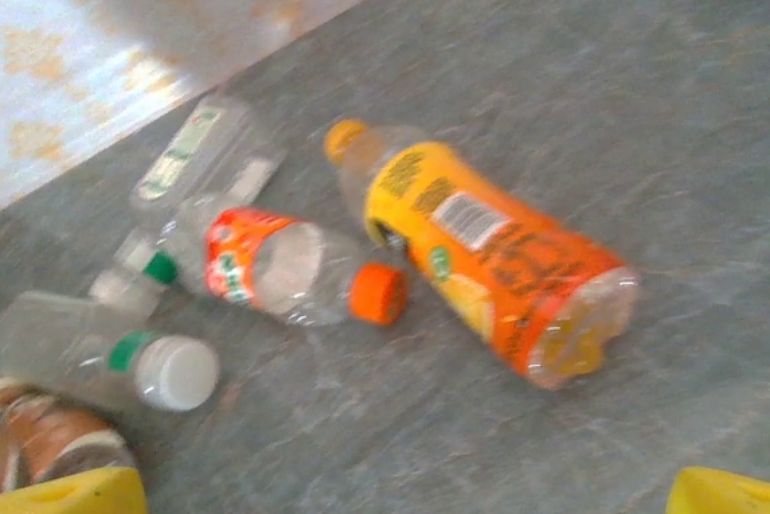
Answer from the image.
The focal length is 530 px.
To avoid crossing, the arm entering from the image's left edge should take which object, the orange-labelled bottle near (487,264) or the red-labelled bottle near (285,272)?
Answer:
the red-labelled bottle
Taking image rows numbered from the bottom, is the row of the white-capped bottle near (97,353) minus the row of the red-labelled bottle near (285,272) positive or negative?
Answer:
negative
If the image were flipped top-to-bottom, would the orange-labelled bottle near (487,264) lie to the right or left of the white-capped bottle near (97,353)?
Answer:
right
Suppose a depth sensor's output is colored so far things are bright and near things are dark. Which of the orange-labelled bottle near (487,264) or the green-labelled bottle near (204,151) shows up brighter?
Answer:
the green-labelled bottle
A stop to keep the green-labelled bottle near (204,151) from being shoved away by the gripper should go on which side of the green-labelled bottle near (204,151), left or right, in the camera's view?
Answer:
left
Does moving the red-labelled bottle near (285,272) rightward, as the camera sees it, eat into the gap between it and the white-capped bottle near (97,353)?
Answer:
no
